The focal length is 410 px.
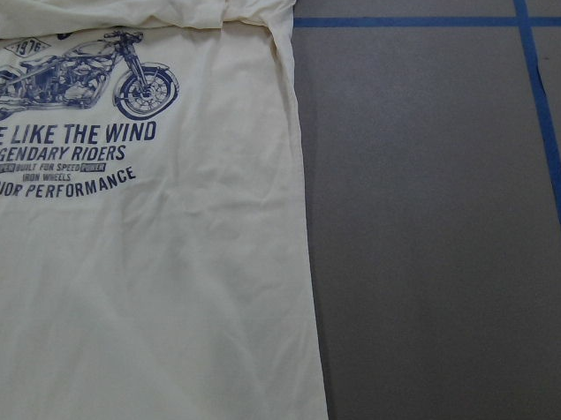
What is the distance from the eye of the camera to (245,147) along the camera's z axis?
1.002 feet

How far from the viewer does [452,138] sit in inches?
11.92

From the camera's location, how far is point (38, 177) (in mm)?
296

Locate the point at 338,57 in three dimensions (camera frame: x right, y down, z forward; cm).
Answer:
(4.7, -12.4, 33.1)

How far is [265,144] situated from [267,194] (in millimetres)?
40

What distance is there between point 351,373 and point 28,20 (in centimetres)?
37.1

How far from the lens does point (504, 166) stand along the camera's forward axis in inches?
11.57

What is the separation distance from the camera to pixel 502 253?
0.273 metres

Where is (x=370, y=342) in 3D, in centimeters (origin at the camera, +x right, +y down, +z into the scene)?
(5.7, 8.3, 25.6)

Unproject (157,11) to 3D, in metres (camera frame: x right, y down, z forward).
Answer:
(-0.100, -0.162, 0.333)

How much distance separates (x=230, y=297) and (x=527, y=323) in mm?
190

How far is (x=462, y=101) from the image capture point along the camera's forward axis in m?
0.313

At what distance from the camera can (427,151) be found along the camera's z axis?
30.0cm

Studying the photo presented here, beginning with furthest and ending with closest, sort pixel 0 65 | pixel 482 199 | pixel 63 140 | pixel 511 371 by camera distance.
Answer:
pixel 0 65, pixel 63 140, pixel 482 199, pixel 511 371

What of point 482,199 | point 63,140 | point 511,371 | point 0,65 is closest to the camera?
point 511,371

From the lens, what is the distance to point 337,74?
0.326 m

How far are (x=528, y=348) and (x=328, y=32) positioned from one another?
27.5cm

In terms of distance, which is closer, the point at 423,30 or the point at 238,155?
the point at 238,155

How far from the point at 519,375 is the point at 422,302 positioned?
2.72 inches

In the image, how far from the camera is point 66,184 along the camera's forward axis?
0.970ft

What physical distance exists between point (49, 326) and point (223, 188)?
14.3cm

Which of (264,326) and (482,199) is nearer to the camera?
(264,326)

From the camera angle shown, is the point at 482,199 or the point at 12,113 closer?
the point at 482,199
